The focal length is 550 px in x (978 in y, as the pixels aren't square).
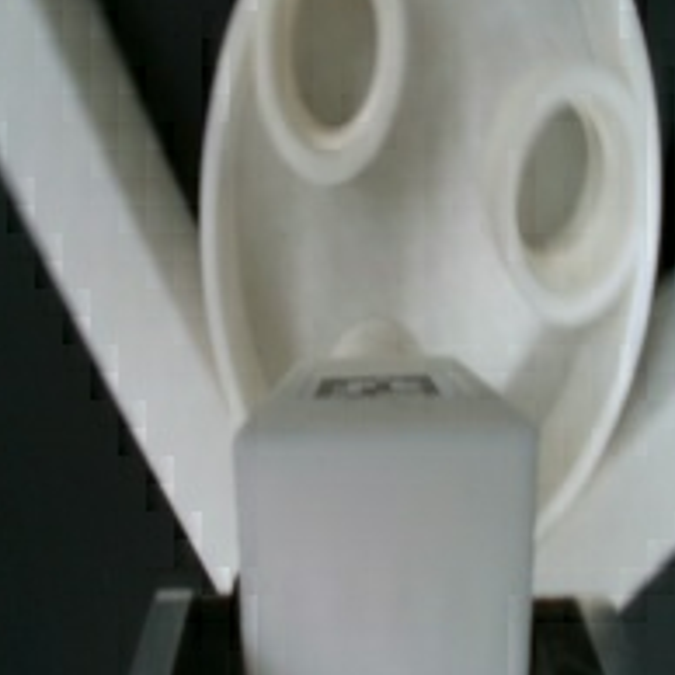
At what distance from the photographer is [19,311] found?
0.163 m

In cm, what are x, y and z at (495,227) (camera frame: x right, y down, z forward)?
(3.8, -1.5, 13.1)

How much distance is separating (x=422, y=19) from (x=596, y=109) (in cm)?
4.2

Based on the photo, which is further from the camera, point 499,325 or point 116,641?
point 116,641

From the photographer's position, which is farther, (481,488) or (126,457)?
(126,457)

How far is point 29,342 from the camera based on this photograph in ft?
0.539

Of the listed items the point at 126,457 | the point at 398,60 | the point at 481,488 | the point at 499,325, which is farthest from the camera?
the point at 126,457

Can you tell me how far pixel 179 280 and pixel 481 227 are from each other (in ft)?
0.252

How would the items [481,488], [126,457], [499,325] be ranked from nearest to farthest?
[481,488] → [499,325] → [126,457]

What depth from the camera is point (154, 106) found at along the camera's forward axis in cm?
15.0

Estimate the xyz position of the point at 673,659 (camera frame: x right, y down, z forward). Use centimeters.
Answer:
(10.2, 5.5, 16.5)

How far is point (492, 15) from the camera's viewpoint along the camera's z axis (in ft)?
0.441

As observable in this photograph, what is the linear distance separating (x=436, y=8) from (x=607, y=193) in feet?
0.161

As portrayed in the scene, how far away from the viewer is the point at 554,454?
142 mm

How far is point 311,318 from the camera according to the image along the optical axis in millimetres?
149

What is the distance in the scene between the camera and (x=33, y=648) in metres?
0.181

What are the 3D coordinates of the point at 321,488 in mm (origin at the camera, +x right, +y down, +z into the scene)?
(-2, 11, 70)

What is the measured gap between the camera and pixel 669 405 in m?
0.135

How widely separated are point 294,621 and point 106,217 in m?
0.082

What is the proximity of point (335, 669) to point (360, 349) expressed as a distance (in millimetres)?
79

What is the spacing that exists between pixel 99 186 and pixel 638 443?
13.3cm

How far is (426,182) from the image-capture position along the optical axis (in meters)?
0.142
